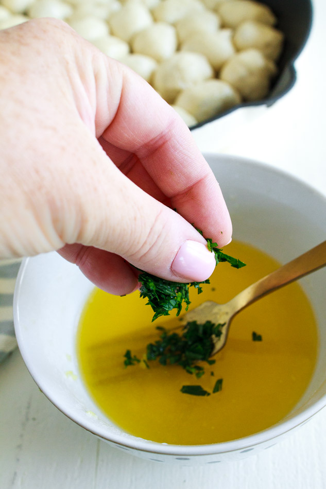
* **farther from viewpoint the raw bread roll located at (207, 99) vs the green herb flake located at (194, 390):** the raw bread roll
* **the green herb flake located at (194, 390) distance from the pinch of chopped parsley located at (177, 291):** 6 centimetres
* **range to the pinch of chopped parsley located at (177, 291):** 27 centimetres
* **pixel (278, 390) z distance from camera:** 30 centimetres
* **distance from camera to pixel (232, 192):** 33 centimetres
